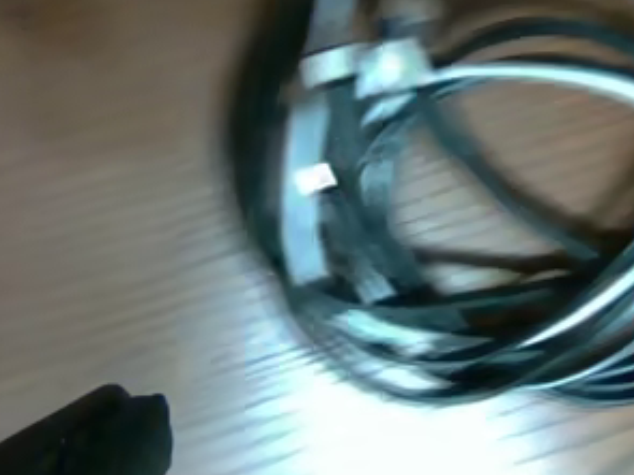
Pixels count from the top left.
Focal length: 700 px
(1) Is the spot at (357,5) less than 10in out from the lens? Write 1 for yes and 0 for no.
Solution: 1
(2) what depth is the spot at (521,420) at
Solution: around 8.3in
(3) How far is it from the spot at (600,342) over to the spot at (620,278)?
Solution: around 0.8in
